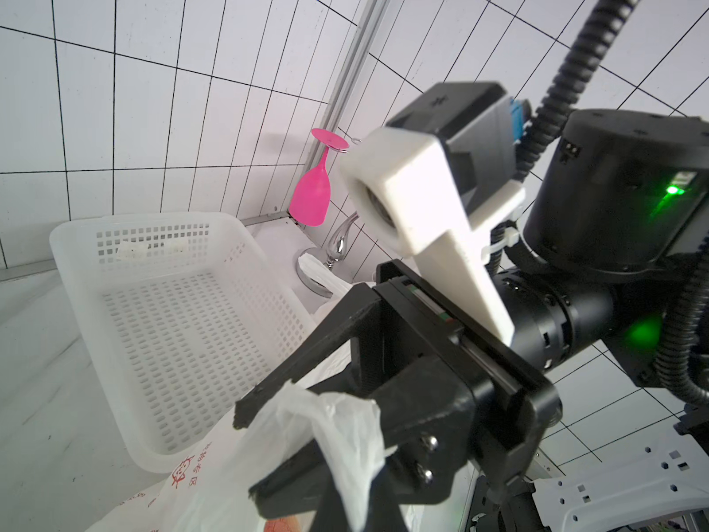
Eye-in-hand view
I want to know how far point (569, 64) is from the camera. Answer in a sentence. Along the camera's viewing axis, point (569, 64) is 9.2cm out.
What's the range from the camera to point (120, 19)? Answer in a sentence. From the viewpoint of this photo, point (120, 19) is 35.8cm away.
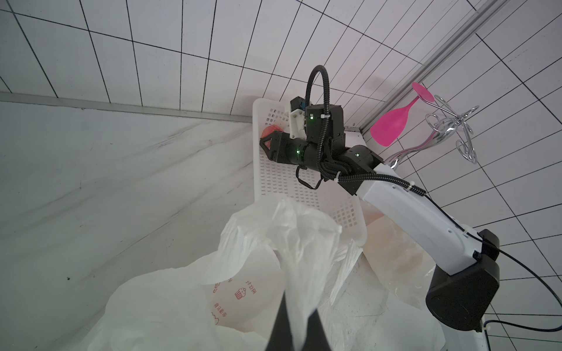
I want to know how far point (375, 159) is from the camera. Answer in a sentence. Along the camera's viewing axis, point (375, 159) is 35.8cm out.
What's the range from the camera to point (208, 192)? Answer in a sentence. From the viewpoint of this photo, point (208, 192) is 42.6cm away.
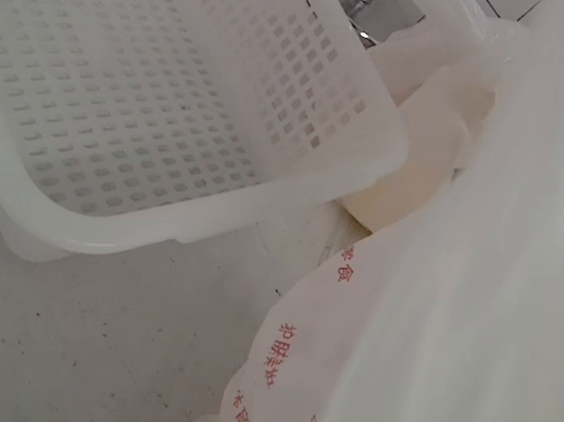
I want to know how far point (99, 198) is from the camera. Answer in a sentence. Along the camera's viewing axis, point (99, 198) is 34.7cm out.
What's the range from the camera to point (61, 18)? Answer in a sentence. From the viewpoint of this photo, point (61, 18) is 39.1cm away.
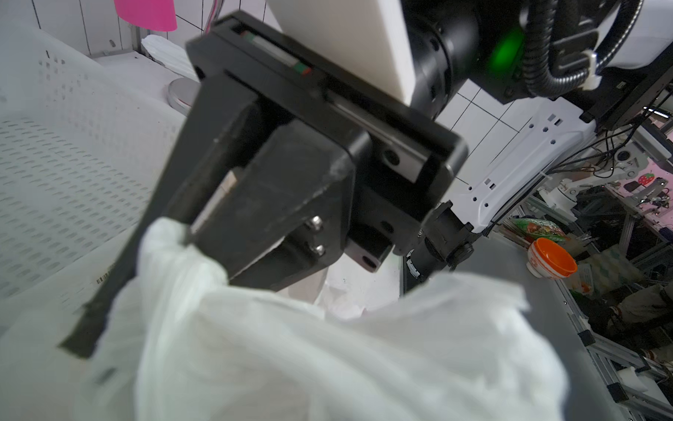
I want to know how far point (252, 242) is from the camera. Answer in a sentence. Along the camera's viewing axis, point (252, 242) is 6.6cm out.
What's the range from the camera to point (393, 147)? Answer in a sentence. From the viewpoint of this photo, point (393, 147) is 7.8cm away.
